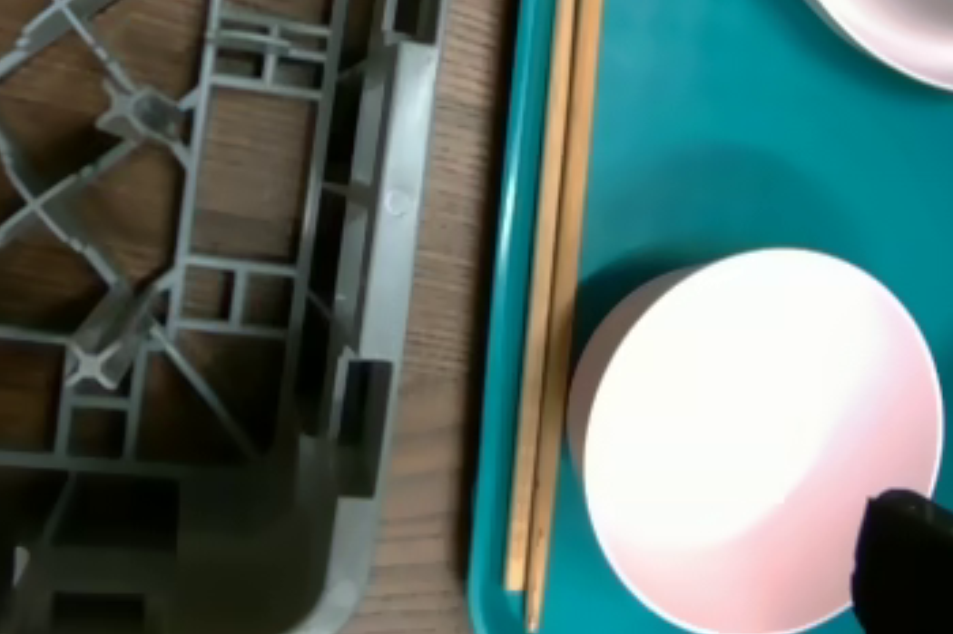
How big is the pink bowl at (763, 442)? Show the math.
True span ≈ 11.7 cm
Edge pixels: (717, 262), (808, 626)
Apparent span = sqrt((808 - 717)^2 + (626 - 262)^2) = 375 px
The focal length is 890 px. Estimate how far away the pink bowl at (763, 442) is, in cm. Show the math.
Depth = focal length * true span / apparent span = 890 * 11.7 / 375 = 27.8 cm
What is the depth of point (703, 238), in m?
0.30
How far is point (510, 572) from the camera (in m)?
0.29
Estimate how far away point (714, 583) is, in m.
0.28
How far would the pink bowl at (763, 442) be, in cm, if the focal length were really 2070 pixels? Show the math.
Depth = focal length * true span / apparent span = 2070 * 11.7 / 375 = 64.6 cm
